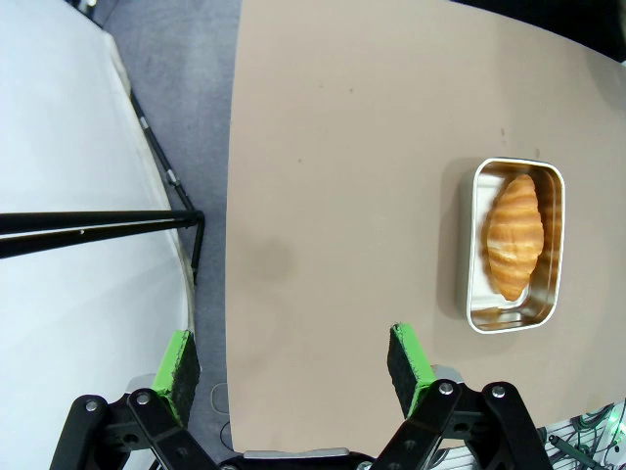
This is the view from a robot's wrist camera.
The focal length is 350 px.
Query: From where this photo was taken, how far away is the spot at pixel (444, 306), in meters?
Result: 0.391
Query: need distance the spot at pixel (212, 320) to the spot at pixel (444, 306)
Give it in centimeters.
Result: 105.0
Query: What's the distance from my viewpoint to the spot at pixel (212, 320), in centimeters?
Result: 128.3
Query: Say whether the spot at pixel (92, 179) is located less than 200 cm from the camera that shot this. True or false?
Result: True
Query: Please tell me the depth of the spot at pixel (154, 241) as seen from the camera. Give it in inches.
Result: 42.3
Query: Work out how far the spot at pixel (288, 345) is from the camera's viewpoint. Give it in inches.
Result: 15.5
